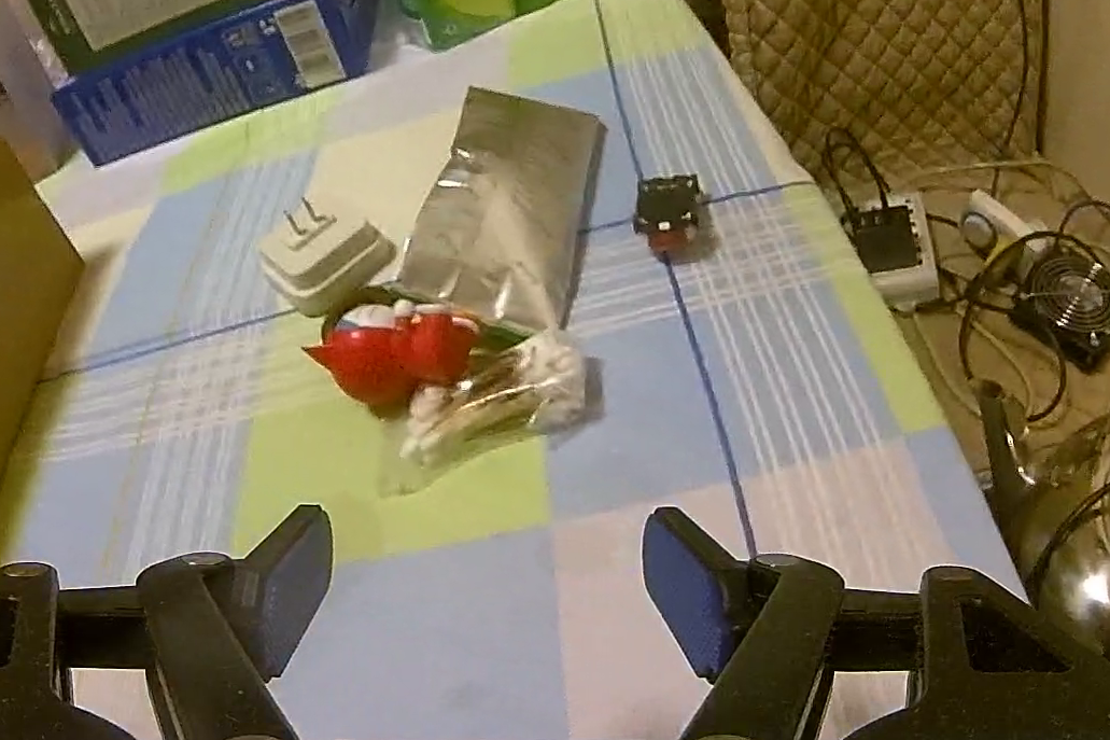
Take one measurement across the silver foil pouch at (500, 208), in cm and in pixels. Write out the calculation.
True size ≈ 8.0 cm
Opposite edges: (431, 191), (580, 229)
Size in pixels = √((580 − 431)² + (229 − 191)²) = 154 px
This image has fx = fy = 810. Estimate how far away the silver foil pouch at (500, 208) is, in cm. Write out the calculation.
Distance = focal length × true size / size in pixels = 810 × 8.0 / 154 = 42.1 cm
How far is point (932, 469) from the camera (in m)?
0.272
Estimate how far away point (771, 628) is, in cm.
7.6
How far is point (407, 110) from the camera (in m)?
0.572
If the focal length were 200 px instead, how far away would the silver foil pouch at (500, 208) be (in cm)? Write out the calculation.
Distance = focal length × true size / size in pixels = 200 × 8.0 / 154 = 10.4 cm
